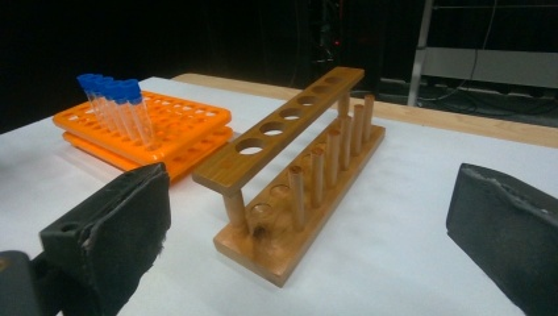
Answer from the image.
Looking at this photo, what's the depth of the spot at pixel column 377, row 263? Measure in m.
0.218 meters
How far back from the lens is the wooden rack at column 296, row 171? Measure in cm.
20.1 centimeters
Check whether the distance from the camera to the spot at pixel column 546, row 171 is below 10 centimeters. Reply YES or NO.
NO
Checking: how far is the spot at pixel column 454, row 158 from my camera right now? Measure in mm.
315 millimeters
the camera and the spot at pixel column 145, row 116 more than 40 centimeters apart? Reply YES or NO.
NO
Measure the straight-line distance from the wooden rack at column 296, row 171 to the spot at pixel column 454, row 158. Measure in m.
0.215 meters
